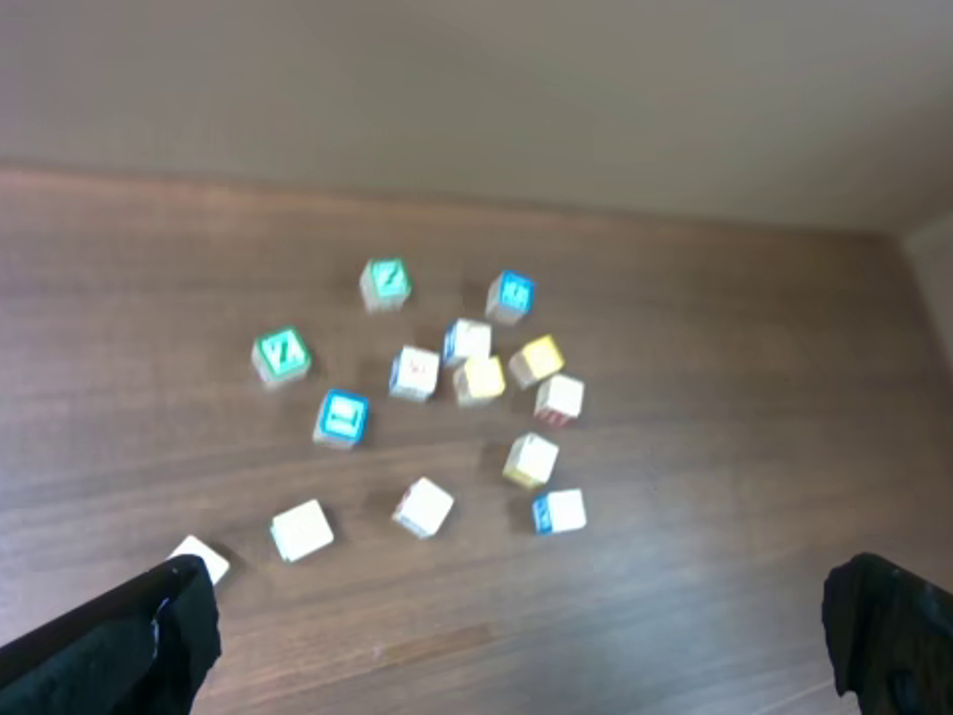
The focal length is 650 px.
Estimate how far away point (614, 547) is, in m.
0.567
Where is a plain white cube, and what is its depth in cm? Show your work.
Pixel: (302, 535)
Edges: (290, 509), (311, 552)
Span in pixels = sqrt((311 - 290)^2 + (552 - 509)^2) = 48 px
Actual span: about 3.2 cm
Distance = focal length * actual span / span in pixels = 650 * 3.2 / 48 = 43.3 cm
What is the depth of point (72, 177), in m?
0.481
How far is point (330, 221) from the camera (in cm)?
56.2
